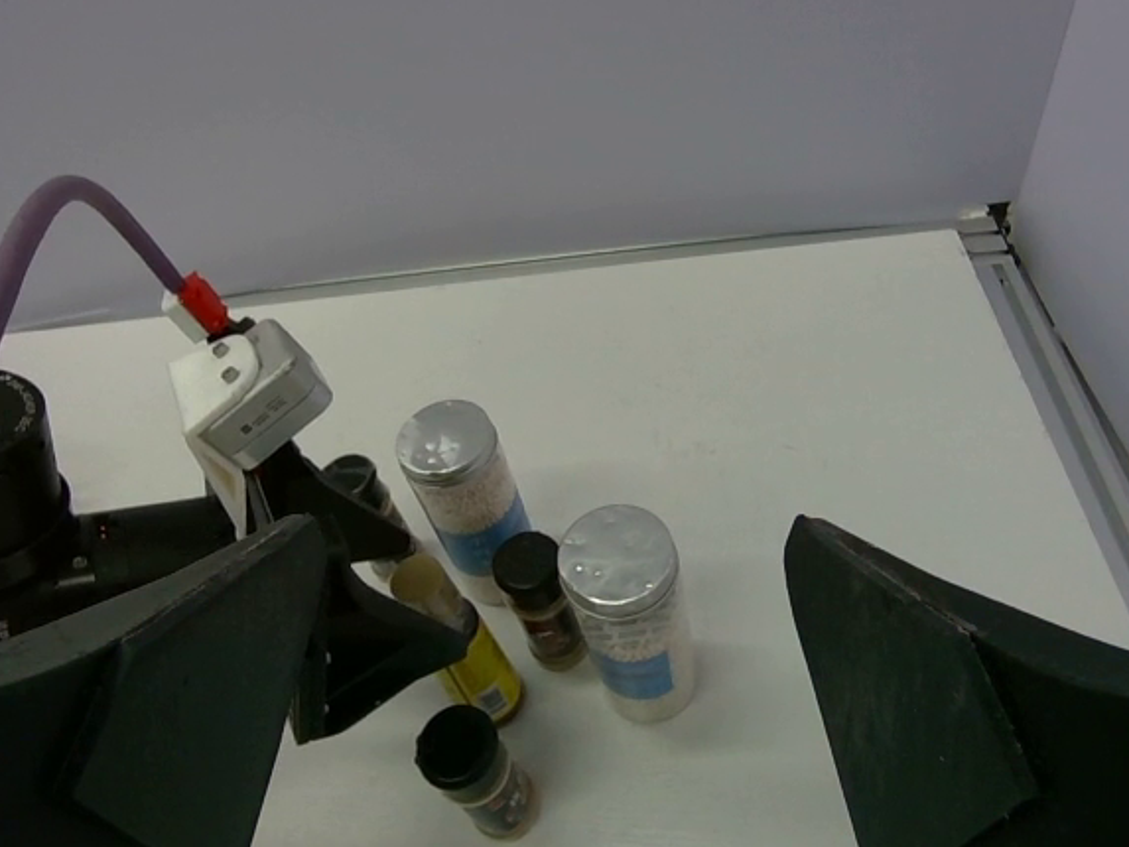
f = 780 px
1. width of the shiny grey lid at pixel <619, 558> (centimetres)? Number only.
5.5
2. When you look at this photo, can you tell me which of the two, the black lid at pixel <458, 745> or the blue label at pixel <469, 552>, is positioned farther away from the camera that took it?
blue label
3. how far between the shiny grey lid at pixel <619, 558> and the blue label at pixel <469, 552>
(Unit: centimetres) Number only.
14.4
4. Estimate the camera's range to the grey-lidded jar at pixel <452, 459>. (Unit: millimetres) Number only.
432
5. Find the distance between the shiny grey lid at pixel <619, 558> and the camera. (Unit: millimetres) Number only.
369
